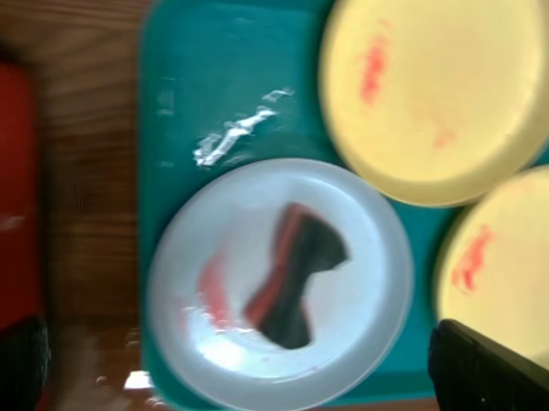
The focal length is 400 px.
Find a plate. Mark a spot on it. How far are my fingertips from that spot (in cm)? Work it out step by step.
Where the fingertips would meet: at (236, 336), depth: about 9.5 cm
Plate: at (282, 206), depth: about 27.9 cm
Forward = object depth - fingertip depth = 27.9 - 9.5 = 18.4 cm
Right of the fingertips: about 3.1 cm
Down from the fingertips: about -2.7 cm
Distance = sqrt(forward^2 + right^2 + down^2) = sqrt(18.4^2 + 3.1^2 + (-2.7)^2) = 18.9 cm
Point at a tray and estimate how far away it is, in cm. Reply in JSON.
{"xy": [229, 51], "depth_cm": 25.6}
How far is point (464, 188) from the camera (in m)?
0.292
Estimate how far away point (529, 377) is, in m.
0.065
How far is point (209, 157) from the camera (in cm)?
26.5
